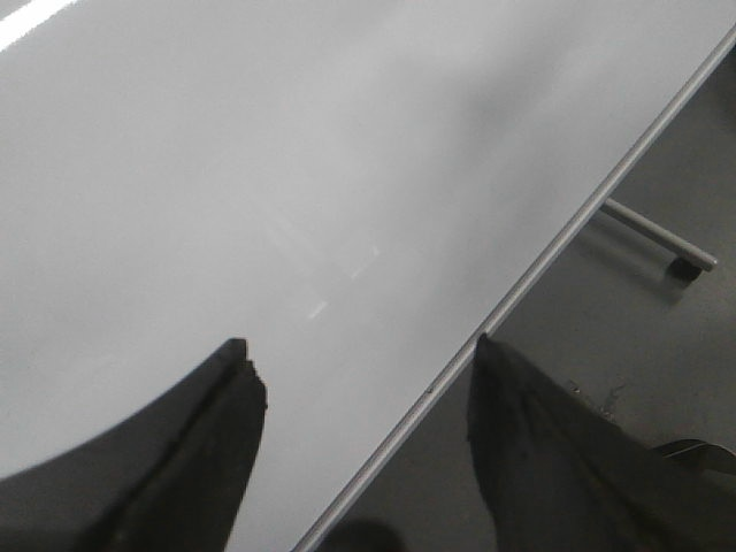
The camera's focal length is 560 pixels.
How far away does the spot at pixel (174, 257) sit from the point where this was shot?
32.1 centimeters.

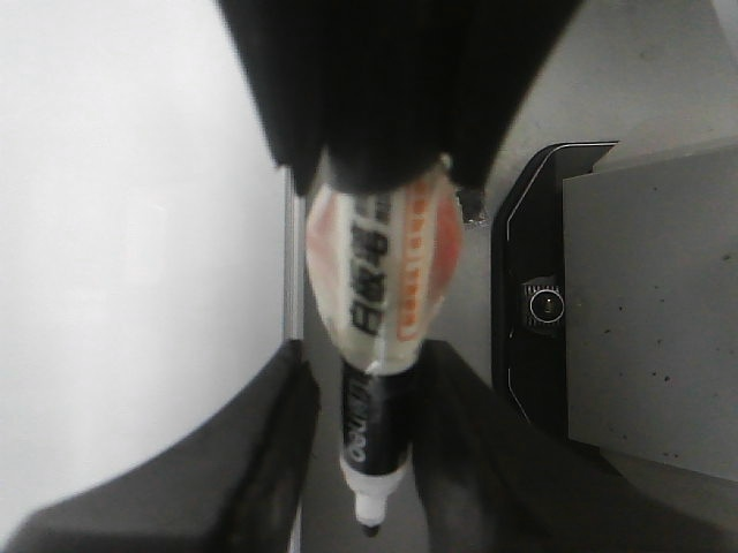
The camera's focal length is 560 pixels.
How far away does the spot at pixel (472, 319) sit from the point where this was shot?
104.1 centimeters.

